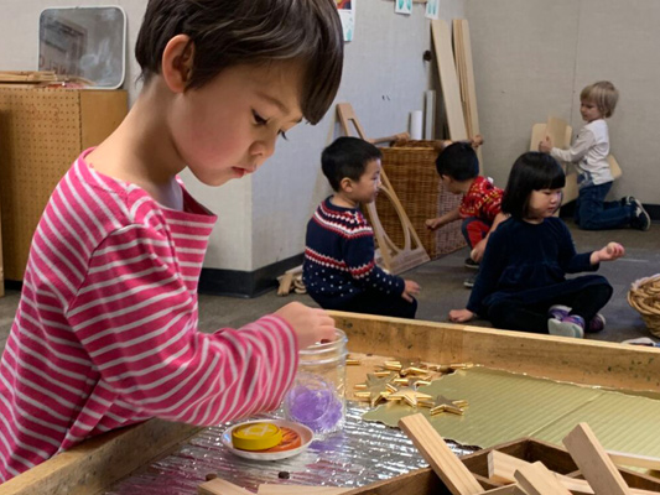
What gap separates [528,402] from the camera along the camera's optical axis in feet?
3.91

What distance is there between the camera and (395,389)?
1.24m

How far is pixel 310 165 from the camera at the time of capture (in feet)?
14.9

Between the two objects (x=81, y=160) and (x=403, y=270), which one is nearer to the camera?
(x=81, y=160)

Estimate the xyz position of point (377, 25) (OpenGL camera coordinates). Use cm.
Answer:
(25, 118, -505)

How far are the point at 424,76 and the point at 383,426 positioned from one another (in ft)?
17.0

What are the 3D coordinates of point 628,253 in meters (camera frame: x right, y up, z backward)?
(1.62, -0.03, -5.28)

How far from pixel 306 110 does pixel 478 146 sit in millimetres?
5509

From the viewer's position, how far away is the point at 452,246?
541 cm

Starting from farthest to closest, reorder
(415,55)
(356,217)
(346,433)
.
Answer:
(415,55) > (356,217) > (346,433)

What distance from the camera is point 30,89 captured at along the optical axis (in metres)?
4.00

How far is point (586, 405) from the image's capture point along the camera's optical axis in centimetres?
118

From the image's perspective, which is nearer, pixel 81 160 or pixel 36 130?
pixel 81 160

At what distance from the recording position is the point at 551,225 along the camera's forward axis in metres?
3.53

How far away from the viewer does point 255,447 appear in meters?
1.01

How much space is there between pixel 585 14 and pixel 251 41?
19.9 ft

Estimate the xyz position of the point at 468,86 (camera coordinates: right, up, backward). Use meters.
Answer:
(0.95, 1.12, -6.60)

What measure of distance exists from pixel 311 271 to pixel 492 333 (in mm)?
1842

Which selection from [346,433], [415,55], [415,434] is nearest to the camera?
[415,434]

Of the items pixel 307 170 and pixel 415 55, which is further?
pixel 415 55

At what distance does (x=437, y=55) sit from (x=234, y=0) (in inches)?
215

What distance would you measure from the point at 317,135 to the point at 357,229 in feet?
5.33

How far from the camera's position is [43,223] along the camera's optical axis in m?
0.86
